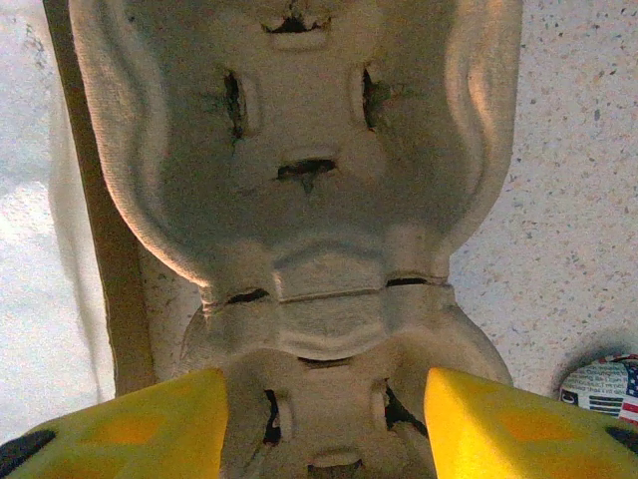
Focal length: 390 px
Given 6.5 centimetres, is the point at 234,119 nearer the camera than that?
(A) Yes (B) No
(B) No
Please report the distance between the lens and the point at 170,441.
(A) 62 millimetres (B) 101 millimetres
(A) 62 millimetres
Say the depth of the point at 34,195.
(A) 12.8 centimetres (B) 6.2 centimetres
(A) 12.8 centimetres
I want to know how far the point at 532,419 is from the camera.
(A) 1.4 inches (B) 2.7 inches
(B) 2.7 inches
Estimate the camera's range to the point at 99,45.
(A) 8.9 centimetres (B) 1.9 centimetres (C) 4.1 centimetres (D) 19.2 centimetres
(A) 8.9 centimetres
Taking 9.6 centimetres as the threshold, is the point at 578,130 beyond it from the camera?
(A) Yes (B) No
(A) Yes
